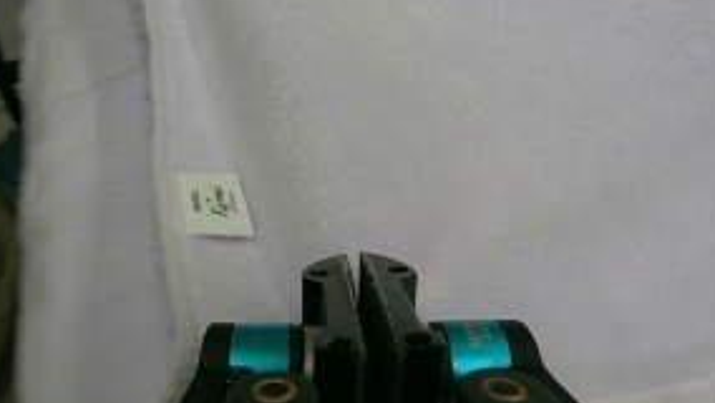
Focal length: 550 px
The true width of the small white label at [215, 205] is 2.5 cm.
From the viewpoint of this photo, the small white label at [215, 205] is 20.2 cm away.
